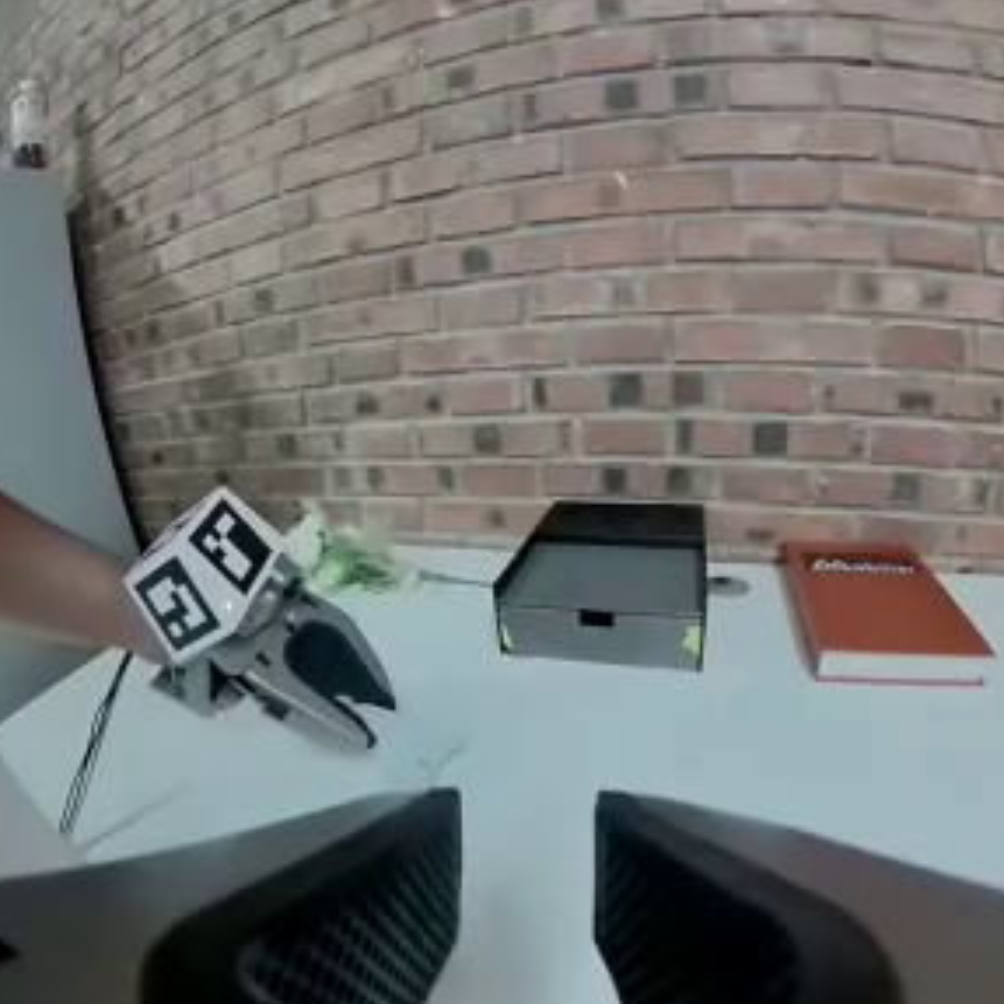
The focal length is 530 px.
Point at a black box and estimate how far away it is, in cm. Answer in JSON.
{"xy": [610, 582], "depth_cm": 53.3}
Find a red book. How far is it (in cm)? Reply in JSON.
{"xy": [872, 610], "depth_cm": 48.4}
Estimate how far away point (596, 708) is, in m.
0.448
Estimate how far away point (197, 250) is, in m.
0.728
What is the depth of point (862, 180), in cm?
46.8
